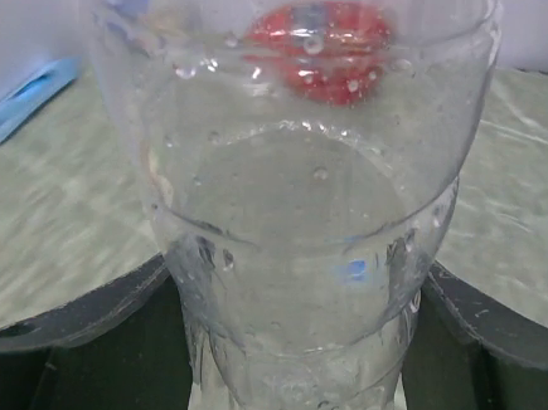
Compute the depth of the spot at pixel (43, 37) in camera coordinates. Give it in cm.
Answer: 72.9 centimeters
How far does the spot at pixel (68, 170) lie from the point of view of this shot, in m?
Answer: 0.640 meters
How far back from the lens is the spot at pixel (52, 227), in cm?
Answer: 58.1 centimeters
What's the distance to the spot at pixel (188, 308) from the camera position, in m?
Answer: 0.123 meters
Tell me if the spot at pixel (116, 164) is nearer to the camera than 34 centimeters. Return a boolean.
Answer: false
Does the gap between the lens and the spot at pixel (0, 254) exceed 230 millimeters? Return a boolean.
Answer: true
